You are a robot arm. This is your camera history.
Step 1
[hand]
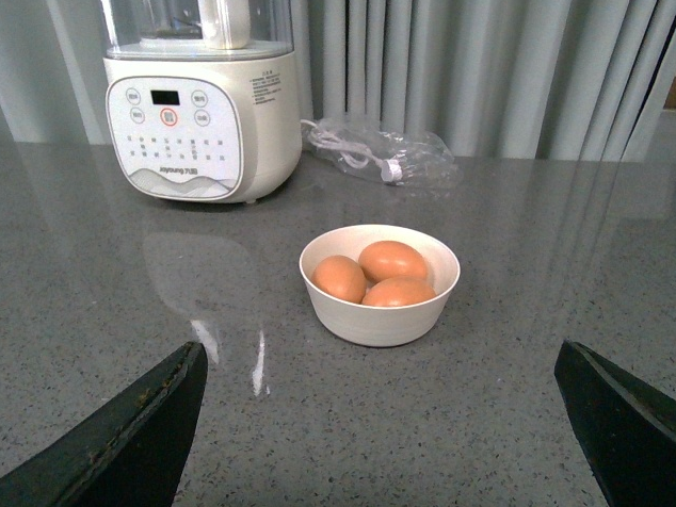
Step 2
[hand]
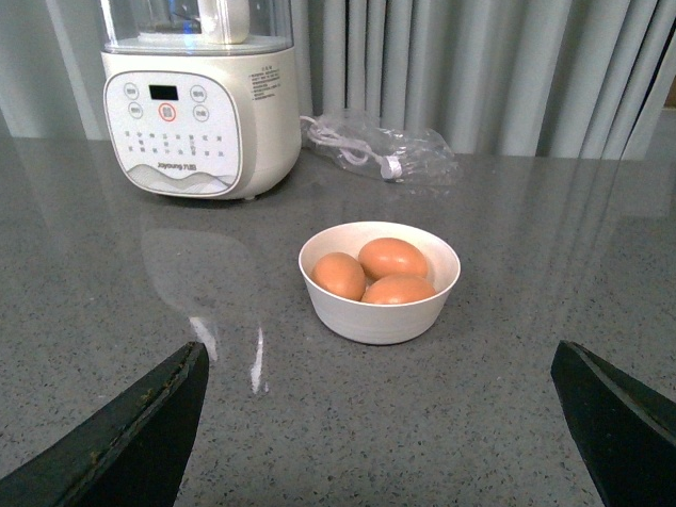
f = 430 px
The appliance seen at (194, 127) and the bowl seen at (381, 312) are thirty centimetres apart.
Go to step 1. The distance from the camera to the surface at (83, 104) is seventy-four centimetres.
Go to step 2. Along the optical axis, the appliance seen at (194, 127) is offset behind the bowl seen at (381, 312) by seventeen centimetres.
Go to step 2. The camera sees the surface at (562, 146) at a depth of seventy centimetres.
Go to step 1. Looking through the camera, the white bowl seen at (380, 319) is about twenty-eight centimetres away.
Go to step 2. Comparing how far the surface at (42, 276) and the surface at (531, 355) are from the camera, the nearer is the surface at (531, 355).
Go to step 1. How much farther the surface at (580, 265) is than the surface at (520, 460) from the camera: eighteen centimetres.
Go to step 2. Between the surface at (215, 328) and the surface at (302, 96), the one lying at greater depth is the surface at (302, 96).
